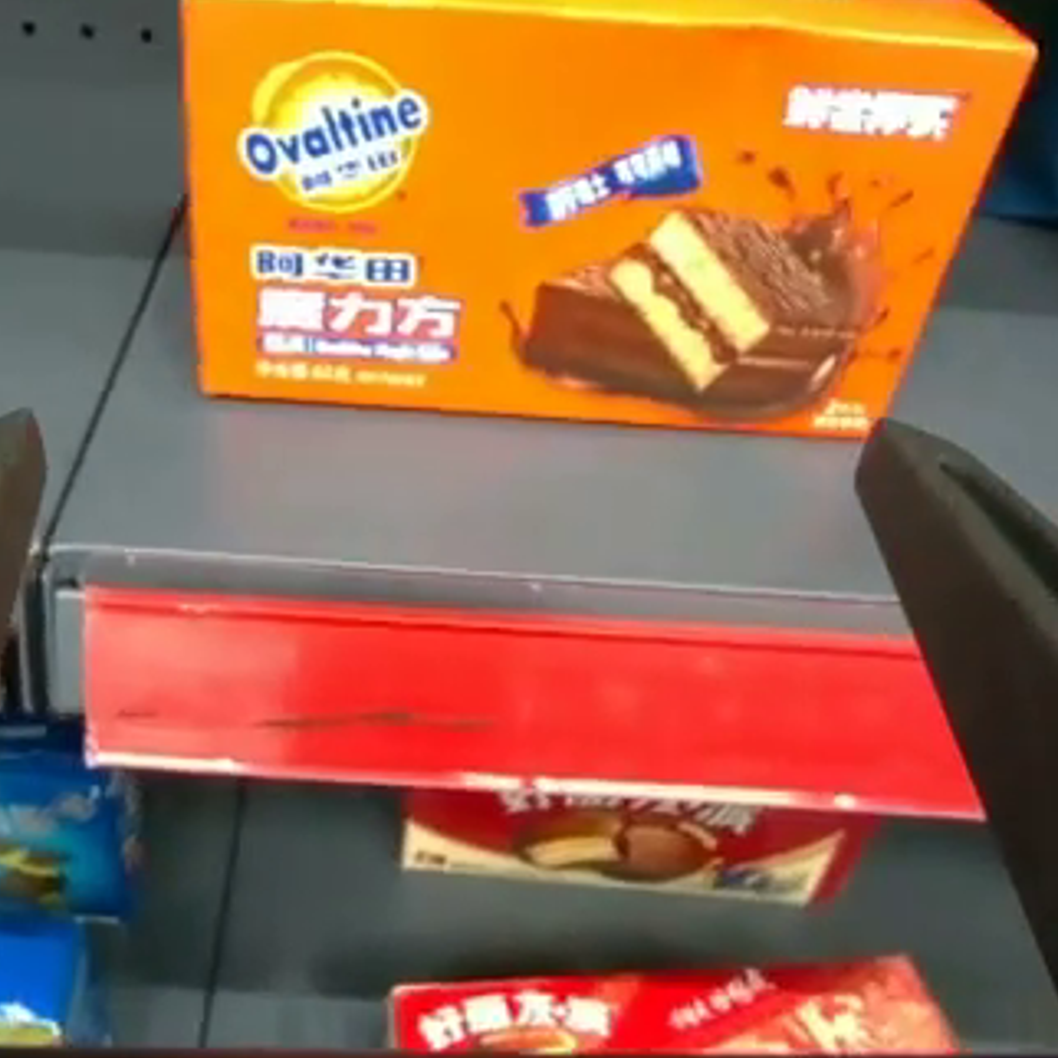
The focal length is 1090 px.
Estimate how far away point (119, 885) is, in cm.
58.9
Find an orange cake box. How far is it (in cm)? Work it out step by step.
Pixel: (579, 188)
Endpoints: (189, 164), (963, 218)
Size in pixels = √((963 - 189)² + (218 - 164)²) = 776 px
Physical size ≈ 17.6 cm
Depth = focal length × physical size / size in pixels = 1090 × 17.6 / 776 = 24.7 cm
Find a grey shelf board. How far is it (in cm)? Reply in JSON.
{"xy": [428, 510], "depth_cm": 25.3}
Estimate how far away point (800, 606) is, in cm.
24.0
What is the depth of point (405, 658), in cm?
23.9
